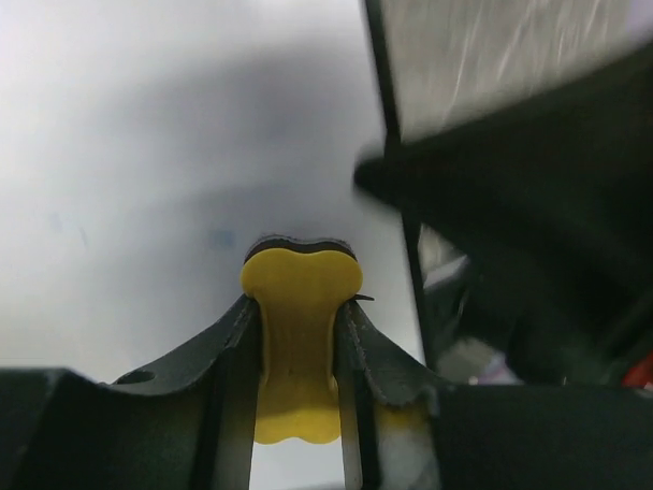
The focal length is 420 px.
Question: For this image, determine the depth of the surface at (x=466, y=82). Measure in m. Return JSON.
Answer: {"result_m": 0.320}

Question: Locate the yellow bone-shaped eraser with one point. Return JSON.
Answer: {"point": [295, 343]}

